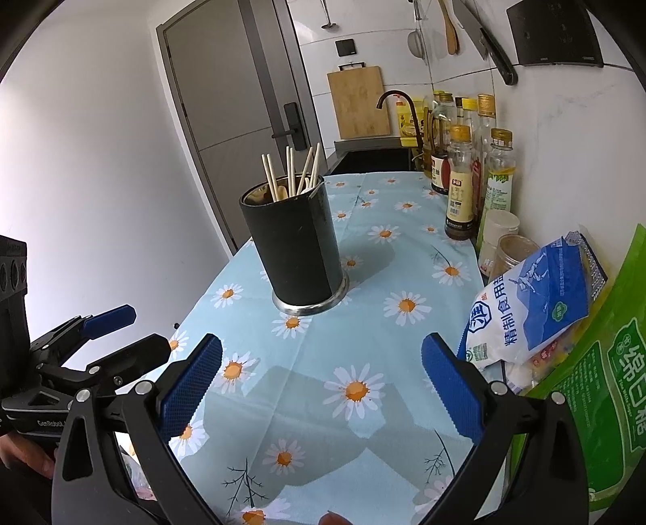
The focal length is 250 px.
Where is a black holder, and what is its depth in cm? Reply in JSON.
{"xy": [292, 232], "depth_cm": 27.0}
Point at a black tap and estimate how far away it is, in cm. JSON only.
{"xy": [393, 91], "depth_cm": 78.5}
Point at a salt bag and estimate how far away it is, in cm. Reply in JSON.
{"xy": [512, 309], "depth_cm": 19.7}
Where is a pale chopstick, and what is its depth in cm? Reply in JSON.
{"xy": [270, 179], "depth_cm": 32.2}
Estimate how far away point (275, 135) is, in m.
1.222
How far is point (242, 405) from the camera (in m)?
0.241
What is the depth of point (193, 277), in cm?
161.3
